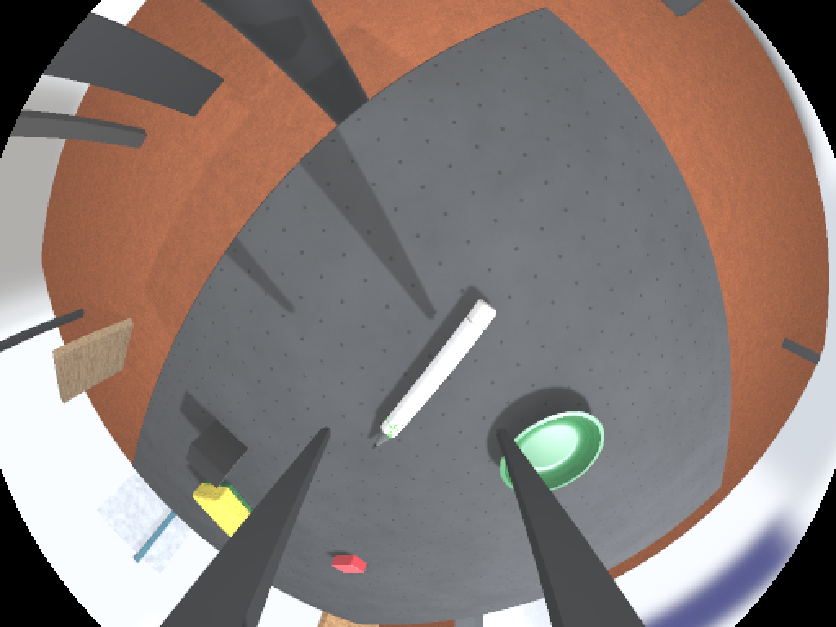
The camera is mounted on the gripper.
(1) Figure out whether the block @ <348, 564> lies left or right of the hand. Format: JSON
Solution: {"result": "left"}
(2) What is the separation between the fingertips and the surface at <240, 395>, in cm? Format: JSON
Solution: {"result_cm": 15.5}
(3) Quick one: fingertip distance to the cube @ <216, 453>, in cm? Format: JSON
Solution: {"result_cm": 18.7}
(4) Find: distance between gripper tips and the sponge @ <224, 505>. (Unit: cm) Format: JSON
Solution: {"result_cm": 26.9}
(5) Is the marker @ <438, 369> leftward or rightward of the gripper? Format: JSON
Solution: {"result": "right"}
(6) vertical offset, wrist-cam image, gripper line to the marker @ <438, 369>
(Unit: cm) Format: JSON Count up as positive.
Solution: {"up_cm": 1.1}
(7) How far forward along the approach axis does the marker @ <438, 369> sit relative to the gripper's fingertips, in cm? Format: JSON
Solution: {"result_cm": 4.1}
